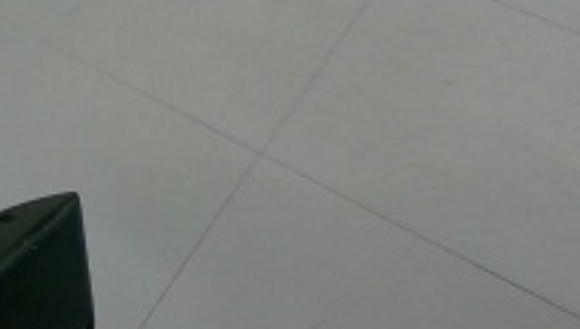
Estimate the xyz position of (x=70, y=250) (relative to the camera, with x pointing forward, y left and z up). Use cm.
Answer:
(8.9, 3.1, -1.2)

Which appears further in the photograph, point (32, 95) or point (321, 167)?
point (32, 95)

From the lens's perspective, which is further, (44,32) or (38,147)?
(44,32)

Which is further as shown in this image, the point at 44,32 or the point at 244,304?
the point at 44,32

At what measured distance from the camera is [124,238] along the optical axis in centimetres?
19.8

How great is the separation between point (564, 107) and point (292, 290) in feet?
0.35

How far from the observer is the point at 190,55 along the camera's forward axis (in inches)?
8.91

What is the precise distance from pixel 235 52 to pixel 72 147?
0.212 ft

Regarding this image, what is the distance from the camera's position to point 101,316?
0.615ft

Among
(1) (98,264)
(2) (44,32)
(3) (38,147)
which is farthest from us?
(2) (44,32)

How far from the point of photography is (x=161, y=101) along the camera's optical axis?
0.719 ft

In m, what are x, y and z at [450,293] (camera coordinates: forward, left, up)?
(0.178, -0.047, -0.038)

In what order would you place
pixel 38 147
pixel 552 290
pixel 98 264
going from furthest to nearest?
pixel 38 147 > pixel 98 264 > pixel 552 290

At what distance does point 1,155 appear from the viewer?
0.712 feet

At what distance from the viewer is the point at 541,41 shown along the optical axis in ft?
0.70

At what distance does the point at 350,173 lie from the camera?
199 mm

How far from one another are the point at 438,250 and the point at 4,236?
5.22 inches

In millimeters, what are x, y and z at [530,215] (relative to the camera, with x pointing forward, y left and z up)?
(185, -73, -16)

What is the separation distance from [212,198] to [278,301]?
0.04m

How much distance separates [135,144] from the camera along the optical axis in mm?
213

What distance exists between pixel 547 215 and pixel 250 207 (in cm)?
9.2

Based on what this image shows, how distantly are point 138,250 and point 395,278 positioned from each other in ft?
0.26

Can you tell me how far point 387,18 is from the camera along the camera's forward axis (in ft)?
0.73
